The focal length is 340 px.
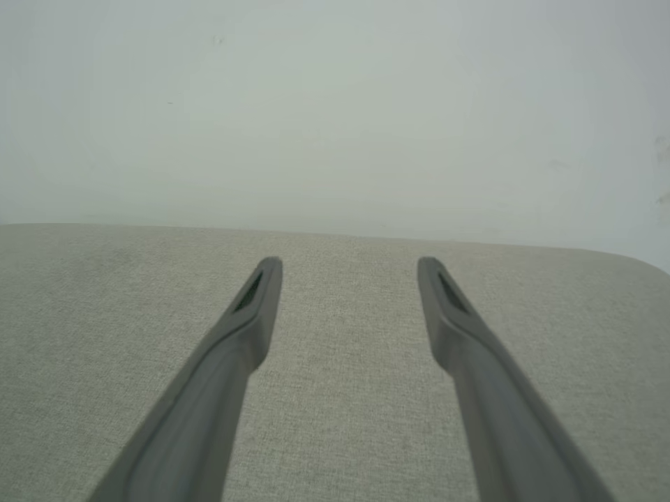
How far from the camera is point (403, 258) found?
422mm

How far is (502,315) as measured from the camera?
32.6 cm

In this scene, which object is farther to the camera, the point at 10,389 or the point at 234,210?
the point at 234,210

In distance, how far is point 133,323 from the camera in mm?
325

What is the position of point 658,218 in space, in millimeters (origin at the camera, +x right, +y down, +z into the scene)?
(567, -57, 563)

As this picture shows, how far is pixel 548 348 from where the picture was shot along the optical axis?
0.290 meters

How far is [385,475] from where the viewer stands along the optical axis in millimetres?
209

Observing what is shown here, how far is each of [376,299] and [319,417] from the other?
0.452ft

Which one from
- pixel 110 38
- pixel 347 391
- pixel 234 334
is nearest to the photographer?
pixel 234 334

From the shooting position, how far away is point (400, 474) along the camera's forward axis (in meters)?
0.209

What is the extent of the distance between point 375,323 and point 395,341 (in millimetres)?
28

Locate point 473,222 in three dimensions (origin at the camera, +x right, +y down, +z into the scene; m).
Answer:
(0.251, -0.053, 0.612)

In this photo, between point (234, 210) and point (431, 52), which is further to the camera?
point (234, 210)

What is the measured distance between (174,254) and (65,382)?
19.9 centimetres

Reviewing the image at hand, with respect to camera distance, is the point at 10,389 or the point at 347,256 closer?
the point at 10,389

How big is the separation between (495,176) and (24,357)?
64.6cm

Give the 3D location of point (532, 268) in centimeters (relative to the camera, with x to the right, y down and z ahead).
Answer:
(23.9, 2.0, 40.4)

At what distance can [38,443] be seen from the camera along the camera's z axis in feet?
0.758

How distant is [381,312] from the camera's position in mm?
330

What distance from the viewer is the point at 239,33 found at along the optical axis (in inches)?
20.52

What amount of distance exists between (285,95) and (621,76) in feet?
1.680

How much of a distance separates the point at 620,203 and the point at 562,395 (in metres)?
0.482

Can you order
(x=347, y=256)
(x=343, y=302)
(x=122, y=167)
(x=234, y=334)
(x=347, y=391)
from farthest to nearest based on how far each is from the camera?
(x=122, y=167) > (x=347, y=256) > (x=343, y=302) > (x=347, y=391) > (x=234, y=334)
